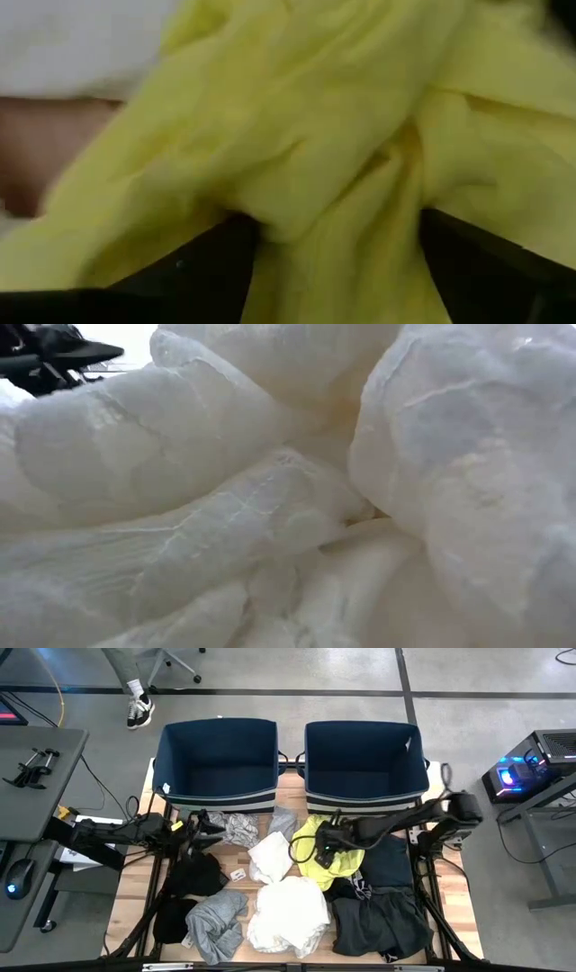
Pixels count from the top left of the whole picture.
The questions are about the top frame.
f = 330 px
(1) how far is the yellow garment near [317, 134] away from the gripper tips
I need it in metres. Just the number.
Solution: 0.031
